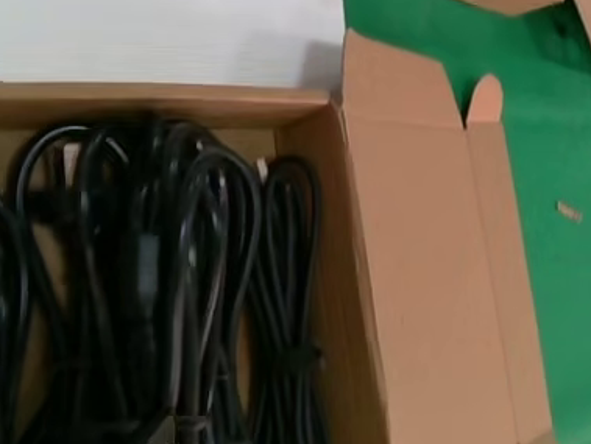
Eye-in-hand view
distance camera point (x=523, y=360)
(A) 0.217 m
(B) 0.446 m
B
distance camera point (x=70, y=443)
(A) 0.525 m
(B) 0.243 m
B
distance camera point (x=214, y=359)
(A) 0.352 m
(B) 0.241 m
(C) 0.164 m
B
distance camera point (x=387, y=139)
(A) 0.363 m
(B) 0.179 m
A
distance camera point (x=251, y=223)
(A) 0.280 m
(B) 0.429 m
A
